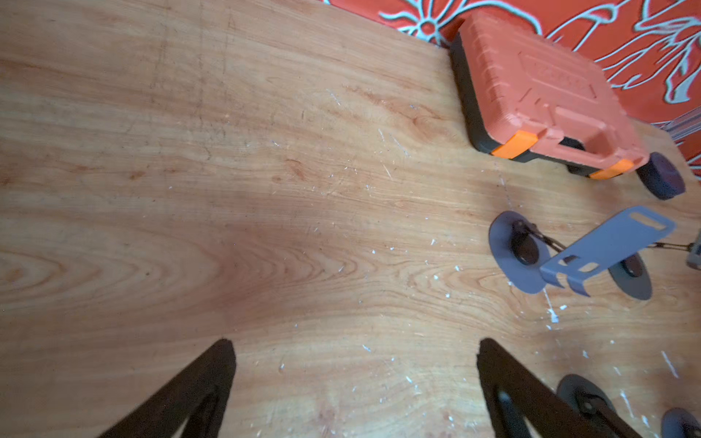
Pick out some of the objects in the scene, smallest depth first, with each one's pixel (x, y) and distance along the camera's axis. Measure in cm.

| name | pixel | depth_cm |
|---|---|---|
| gray metal bracket | [632, 230] | 19.1 |
| round gray metal base | [571, 385] | 23.0 |
| round gray metal base | [528, 279] | 26.1 |
| black round object | [525, 249] | 26.8 |
| red plastic toolbox | [525, 96] | 28.9 |
| round gray metal base | [639, 288] | 31.5 |
| black round object | [632, 265] | 31.8 |

